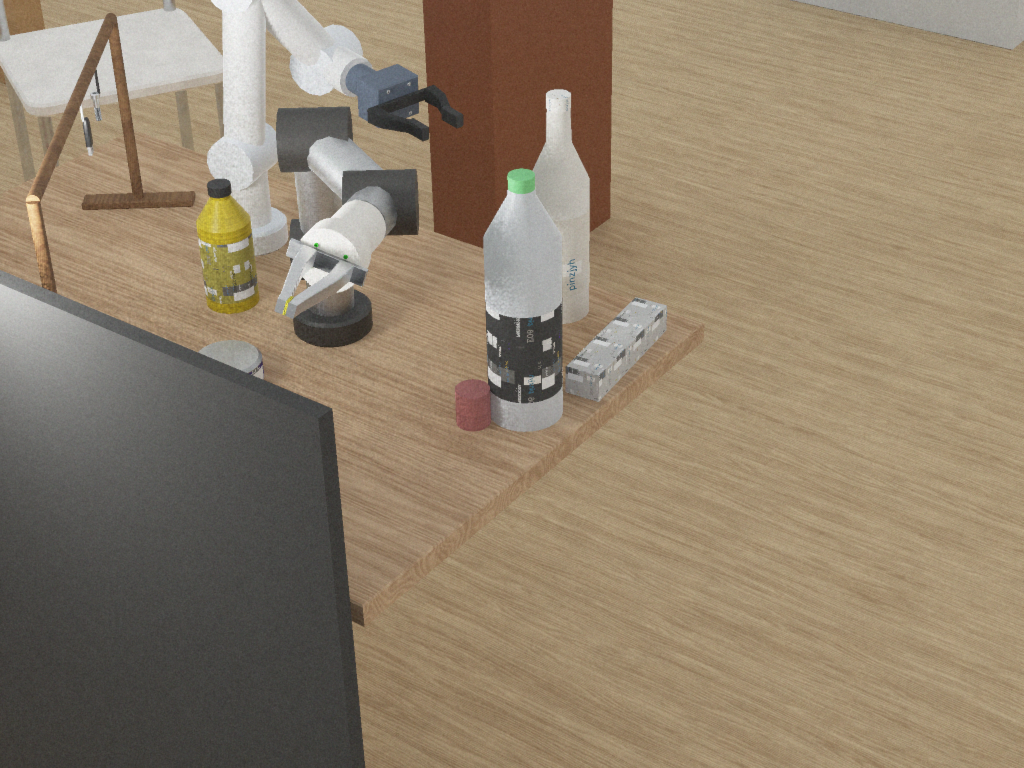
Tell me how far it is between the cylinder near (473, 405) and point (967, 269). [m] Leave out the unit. 2.16
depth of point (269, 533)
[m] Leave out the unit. 1.76
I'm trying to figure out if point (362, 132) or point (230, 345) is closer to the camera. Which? point (230, 345)
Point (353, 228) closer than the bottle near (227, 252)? Yes.
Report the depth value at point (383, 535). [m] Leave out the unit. 1.90
